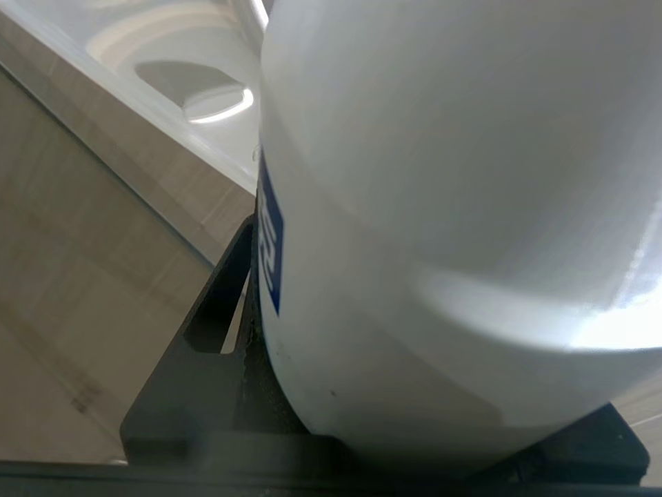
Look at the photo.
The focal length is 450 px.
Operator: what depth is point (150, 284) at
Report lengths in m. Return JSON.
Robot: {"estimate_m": 0.361}
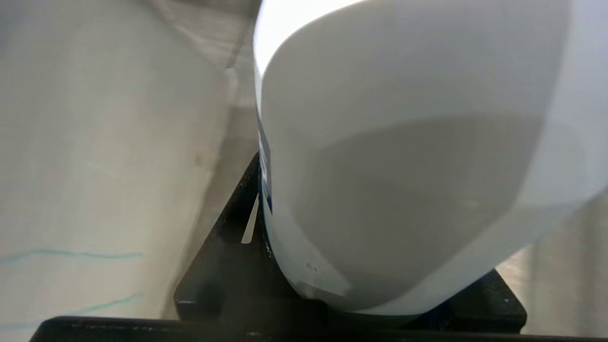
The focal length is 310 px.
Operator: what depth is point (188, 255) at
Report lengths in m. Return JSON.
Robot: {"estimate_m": 0.343}
